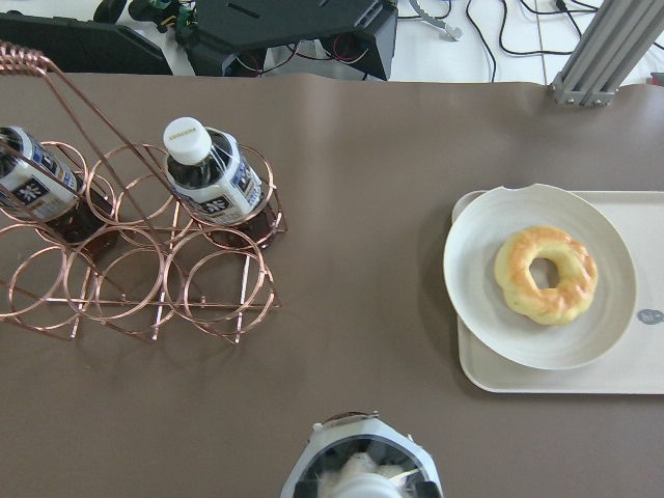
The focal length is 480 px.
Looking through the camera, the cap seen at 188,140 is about 340 mm away.
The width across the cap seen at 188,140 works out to 34 mm.
